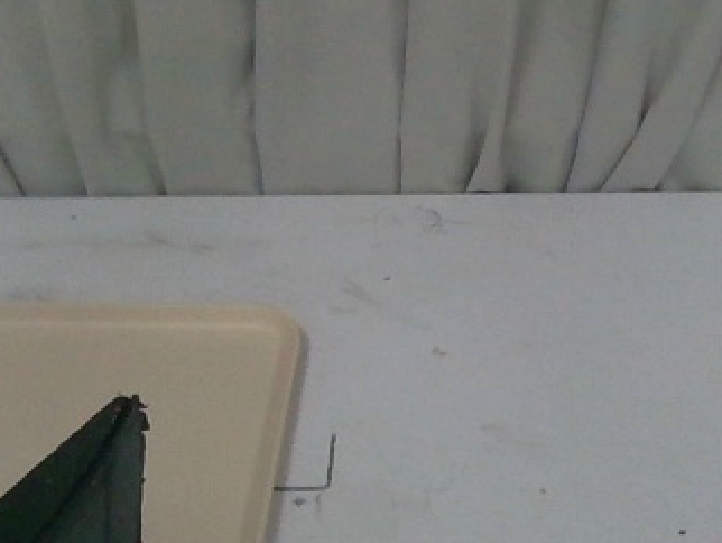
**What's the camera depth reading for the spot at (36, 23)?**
560 mm

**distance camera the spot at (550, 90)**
580 mm

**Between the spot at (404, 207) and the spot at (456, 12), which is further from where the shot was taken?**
the spot at (404, 207)

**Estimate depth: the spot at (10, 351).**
524 mm

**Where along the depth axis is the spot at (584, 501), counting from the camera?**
421 mm

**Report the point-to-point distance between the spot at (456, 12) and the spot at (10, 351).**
329 mm

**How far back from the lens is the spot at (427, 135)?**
602 mm

